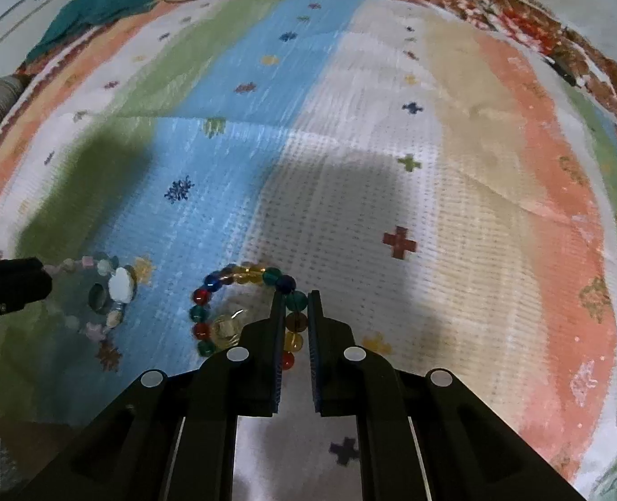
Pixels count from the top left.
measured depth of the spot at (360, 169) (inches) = 7
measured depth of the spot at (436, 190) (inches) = 6
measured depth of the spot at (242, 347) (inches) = 3
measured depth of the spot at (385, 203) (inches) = 6
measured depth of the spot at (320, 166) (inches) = 7
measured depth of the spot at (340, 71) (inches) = 8
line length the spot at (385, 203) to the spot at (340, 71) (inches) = 6
